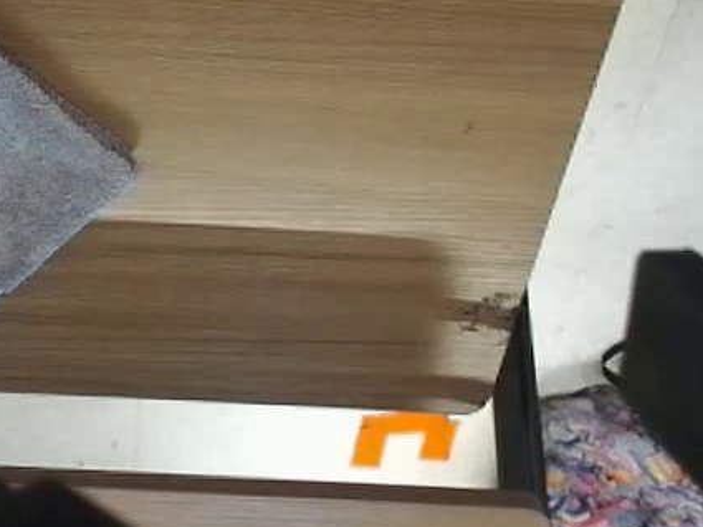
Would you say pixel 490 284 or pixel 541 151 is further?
pixel 490 284

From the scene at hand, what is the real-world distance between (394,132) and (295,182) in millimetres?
69

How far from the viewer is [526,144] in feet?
2.57

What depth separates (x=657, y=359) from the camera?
0.545 feet

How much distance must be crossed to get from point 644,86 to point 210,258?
2.962ft

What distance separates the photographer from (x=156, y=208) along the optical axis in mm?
775

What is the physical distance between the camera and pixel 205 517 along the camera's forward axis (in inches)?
29.49

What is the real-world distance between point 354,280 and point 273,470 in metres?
1.08

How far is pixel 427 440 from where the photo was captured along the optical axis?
180.5 centimetres

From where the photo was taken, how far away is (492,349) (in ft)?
2.89

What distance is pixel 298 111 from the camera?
0.74 m

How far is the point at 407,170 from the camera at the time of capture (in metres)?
0.78

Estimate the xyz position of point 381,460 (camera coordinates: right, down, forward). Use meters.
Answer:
(0.036, 0.281, 1.815)

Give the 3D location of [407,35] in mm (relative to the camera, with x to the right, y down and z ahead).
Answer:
(32, -134, 724)

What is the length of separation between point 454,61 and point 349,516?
28.1 centimetres

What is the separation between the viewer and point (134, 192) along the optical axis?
30.09 inches

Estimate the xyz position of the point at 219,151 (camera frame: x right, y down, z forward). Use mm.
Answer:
(-82, -70, 754)

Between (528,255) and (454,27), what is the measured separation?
0.18 meters

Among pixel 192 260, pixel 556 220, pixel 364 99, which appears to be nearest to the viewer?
pixel 364 99

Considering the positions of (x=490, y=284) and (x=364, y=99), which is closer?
(x=364, y=99)

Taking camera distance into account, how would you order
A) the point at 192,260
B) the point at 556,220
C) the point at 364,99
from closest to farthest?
the point at 364,99
the point at 192,260
the point at 556,220

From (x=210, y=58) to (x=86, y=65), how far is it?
0.244 feet
